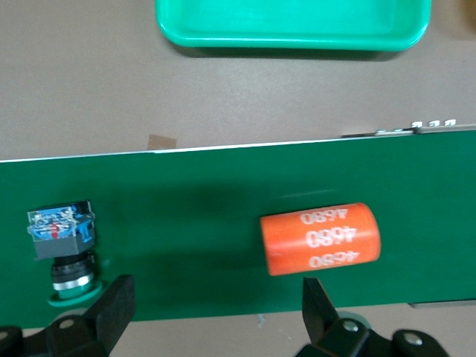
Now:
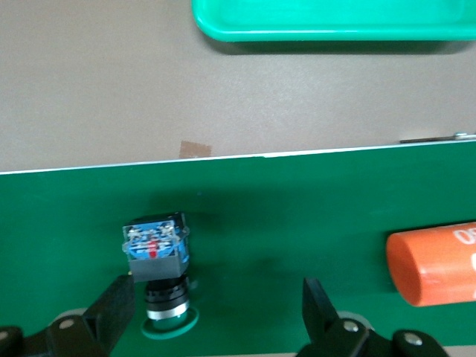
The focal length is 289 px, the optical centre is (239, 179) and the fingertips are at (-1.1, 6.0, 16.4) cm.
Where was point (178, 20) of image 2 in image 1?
[144, 25]
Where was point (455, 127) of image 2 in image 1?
[387, 124]
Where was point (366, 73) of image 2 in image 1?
[312, 76]
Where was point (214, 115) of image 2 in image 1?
[179, 112]
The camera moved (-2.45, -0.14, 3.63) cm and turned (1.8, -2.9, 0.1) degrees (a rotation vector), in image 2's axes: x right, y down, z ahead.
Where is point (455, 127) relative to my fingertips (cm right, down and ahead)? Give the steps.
In image 1: (387, 124)
Lens distortion: small
Corrected for the turn = (387, 124) rotated by (-1.8, 2.9, -0.1) degrees = (405, 132)
Shift in x = 405 - 455 = -50 px
Pixels from centre = 405 - 239 = 166 px
Depth = (focal length * move right - pixels from centre * move ahead) / shift = (289 * (-2.45) - 166 * 3.63) / (-50) = (-708.05 - 602.58) / (-50) = -1310.63 / (-50) = 26.2 cm
Right of the camera ≈ 19.8 cm
Down from the camera ≈ -4.8 cm
Offset = (right, down, depth) - fingertips = (19.8, -4.8, 26.2) - (-1.1, 6.0, 16.4) = (20.9, -10.8, 9.8) cm
If I closed now, would that point be between the fingertips? no
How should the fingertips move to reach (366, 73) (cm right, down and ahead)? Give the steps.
In image 1: (312, 76)
Lens distortion: small
Corrected for the turn = (312, 76) rotated by (-1.8, 2.9, -0.1) degrees = (327, 85)
Shift in x = 327 - 366 = -39 px
Pixels from centre = 327 - 239 = 88 px
Depth = (focal length * move right - pixels from centre * move ahead) / shift = (289 * (-2.45) - 88 * 3.63) / (-39) = (-708.05 - 319.44) / (-39) = -1027.49 / (-39) = 26.3 cm
Right of the camera ≈ 11.7 cm
Down from the camera ≈ -9.8 cm
Offset = (right, down, depth) - fingertips = (11.7, -9.8, 26.3) - (-1.1, 6.0, 16.4) = (12.8, -15.8, 9.9) cm
If I closed now, would that point be between the fingertips? no
